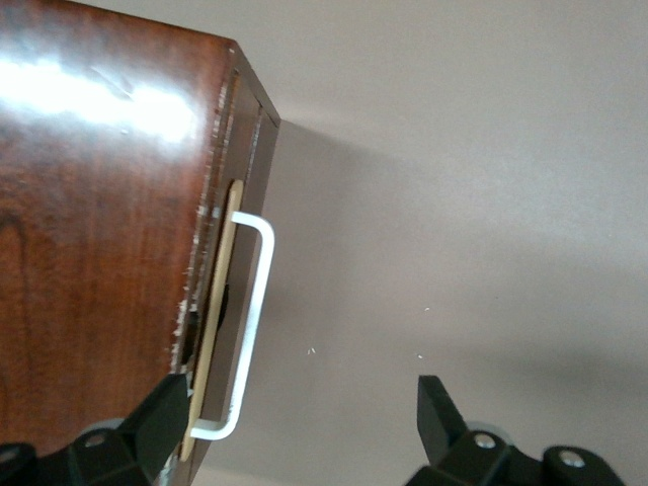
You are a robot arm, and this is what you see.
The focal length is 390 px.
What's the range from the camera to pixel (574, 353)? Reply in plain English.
About 435 millimeters from the camera.
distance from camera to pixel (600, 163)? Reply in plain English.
Roughly 411 millimeters.
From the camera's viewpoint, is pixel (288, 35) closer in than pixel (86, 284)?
nope
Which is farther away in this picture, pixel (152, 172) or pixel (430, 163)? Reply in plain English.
Looks like pixel (430, 163).
